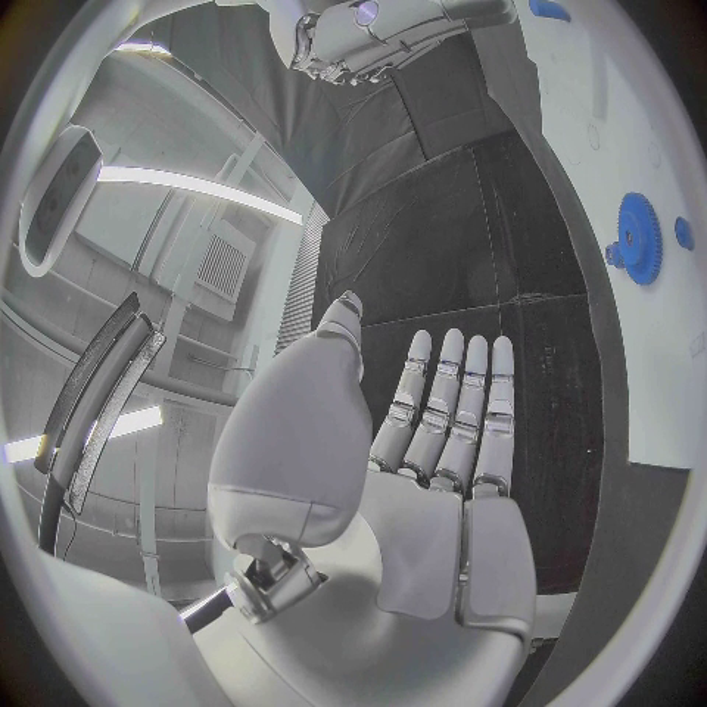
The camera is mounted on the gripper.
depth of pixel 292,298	1.445 m
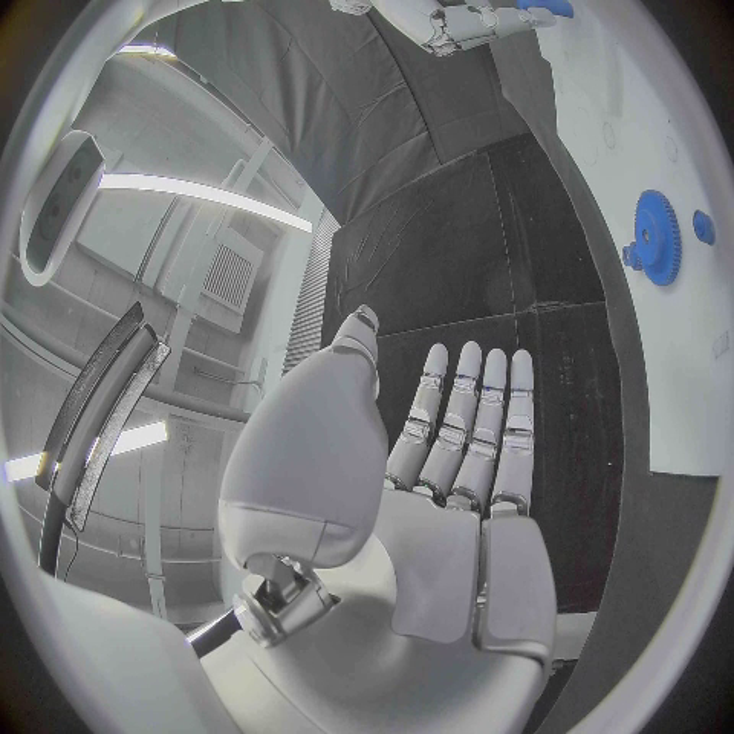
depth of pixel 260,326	2.048 m
